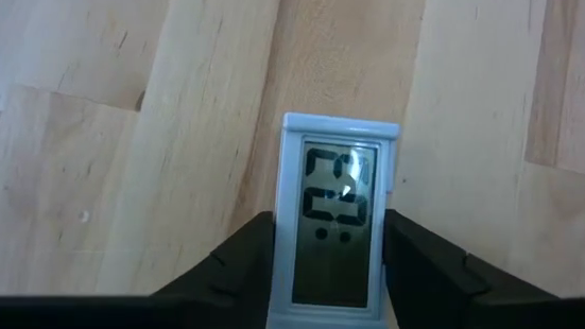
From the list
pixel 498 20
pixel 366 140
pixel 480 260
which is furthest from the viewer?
pixel 498 20

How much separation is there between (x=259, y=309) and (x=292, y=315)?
19 millimetres

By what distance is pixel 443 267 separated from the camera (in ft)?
0.22

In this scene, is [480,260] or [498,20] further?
[498,20]

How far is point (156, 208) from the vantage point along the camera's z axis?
109 mm

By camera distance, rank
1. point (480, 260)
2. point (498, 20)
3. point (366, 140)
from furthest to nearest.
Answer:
point (498, 20) > point (366, 140) > point (480, 260)

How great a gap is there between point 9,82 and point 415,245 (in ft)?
0.43

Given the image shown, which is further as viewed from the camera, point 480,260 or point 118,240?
point 118,240

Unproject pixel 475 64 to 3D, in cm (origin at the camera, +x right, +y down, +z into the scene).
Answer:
(6.3, -3.4, 11.6)

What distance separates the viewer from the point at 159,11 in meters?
0.11

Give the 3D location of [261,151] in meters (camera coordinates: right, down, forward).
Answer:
(-0.010, -0.004, 0.111)

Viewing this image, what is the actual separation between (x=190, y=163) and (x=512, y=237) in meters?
0.11

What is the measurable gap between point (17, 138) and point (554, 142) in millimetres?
177

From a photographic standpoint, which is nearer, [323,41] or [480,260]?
[480,260]

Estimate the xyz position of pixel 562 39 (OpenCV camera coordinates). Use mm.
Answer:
(95, -44, 118)

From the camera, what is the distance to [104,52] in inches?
4.42

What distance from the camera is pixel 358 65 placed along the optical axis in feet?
0.38

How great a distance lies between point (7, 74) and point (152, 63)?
4.6cm

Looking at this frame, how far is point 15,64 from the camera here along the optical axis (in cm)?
11.1

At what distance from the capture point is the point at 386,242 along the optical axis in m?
0.09

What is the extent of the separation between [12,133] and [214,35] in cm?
7.2

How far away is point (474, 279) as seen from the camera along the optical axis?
0.06m

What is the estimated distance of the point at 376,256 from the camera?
0.10 metres
